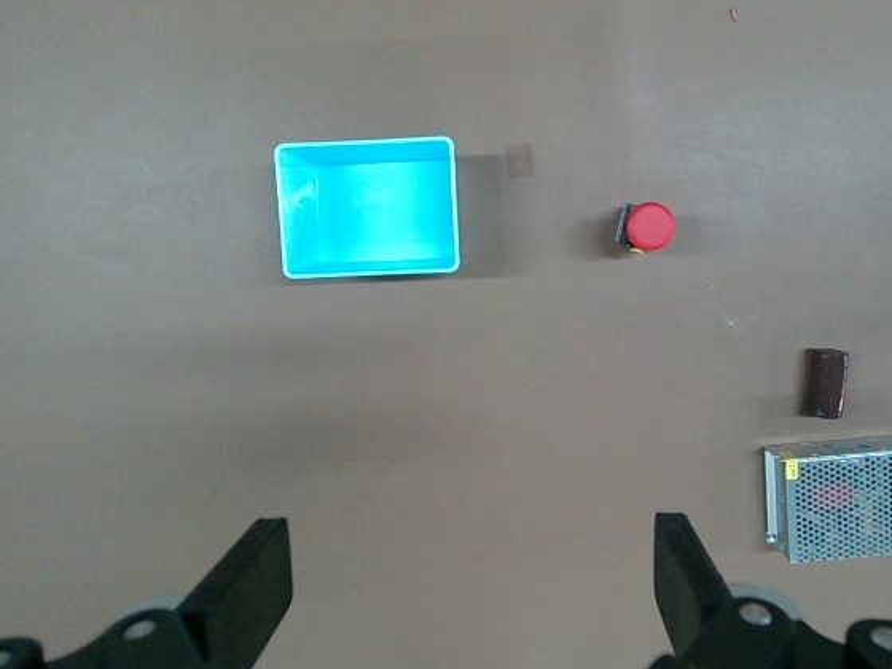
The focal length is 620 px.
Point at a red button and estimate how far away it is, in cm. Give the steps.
Pixel: (649, 222)
Edges: (626, 226), (674, 226)
Size in the image = 674 - 626 = 48 px
Physical size ≈ 3.8 cm
Depth = focal length · physical size / size in the image = 620 · 3.8 / 48 = 49.1 cm
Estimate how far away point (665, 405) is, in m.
0.581
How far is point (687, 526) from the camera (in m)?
0.141
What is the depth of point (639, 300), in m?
0.572
